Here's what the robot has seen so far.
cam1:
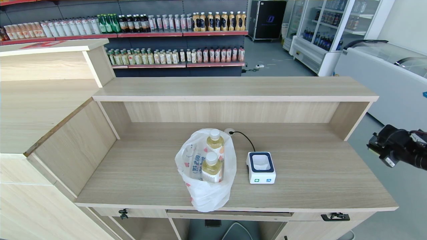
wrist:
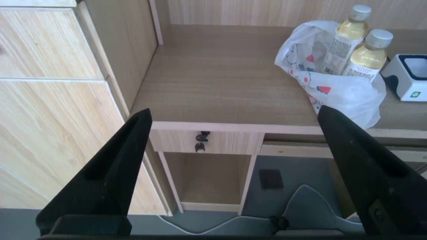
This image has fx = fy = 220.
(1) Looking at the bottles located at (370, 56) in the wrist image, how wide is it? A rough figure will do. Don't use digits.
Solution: Six centimetres
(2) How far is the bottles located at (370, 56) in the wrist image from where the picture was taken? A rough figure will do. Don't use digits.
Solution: Forty-one centimetres
